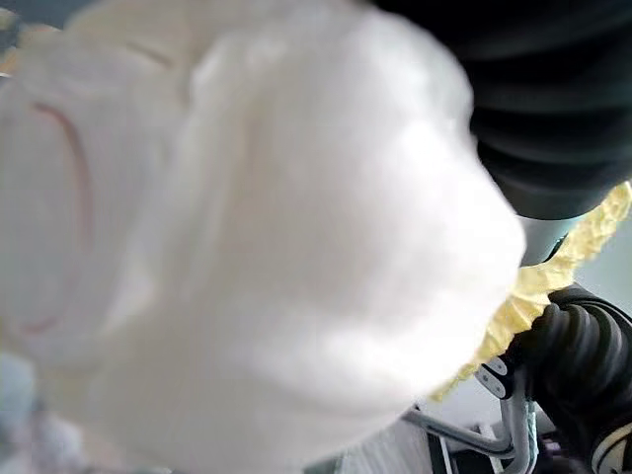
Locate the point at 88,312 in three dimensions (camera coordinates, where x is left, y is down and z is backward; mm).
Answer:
(54, 15, -69)

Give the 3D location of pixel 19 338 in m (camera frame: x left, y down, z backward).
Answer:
(0.074, 0.022, -0.072)

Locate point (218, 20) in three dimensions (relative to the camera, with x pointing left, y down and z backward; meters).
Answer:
(0.023, -0.049, -0.064)

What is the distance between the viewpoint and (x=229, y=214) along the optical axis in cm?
6.6

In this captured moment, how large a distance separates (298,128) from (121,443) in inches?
3.51

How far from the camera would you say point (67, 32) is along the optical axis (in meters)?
0.068

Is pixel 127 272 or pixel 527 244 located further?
pixel 527 244

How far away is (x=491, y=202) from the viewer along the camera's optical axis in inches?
3.09

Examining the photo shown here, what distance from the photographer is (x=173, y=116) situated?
62mm

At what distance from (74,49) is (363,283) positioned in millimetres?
83

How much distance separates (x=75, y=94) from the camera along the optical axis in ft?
0.213

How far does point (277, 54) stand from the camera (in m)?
0.063

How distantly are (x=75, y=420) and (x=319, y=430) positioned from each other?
0.204 feet

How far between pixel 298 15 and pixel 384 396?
3.49 inches

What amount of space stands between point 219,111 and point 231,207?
2.1 centimetres

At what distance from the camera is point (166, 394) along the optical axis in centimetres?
7.0

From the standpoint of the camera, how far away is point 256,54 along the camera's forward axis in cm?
6.3

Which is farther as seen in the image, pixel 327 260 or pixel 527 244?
pixel 527 244

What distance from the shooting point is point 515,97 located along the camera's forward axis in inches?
2.18

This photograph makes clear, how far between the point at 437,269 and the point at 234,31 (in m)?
0.070
